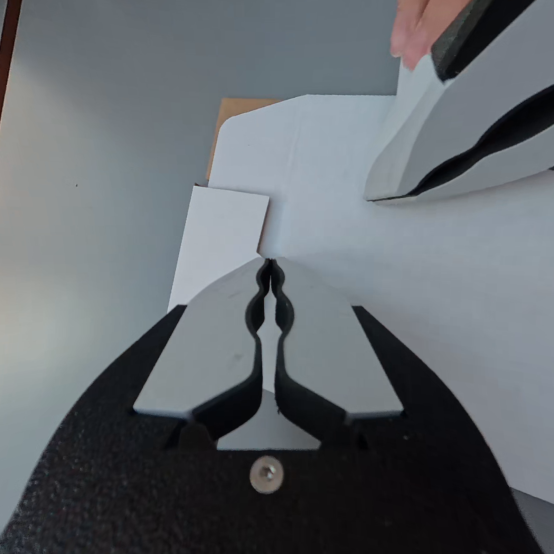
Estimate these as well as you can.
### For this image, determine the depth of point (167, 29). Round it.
approximately 0.18 meters

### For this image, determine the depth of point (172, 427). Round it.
approximately 0.06 meters

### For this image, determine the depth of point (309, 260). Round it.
approximately 0.15 meters

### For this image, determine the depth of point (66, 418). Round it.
approximately 0.06 meters

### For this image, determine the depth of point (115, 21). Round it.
approximately 0.19 meters

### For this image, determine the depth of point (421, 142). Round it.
approximately 0.09 meters

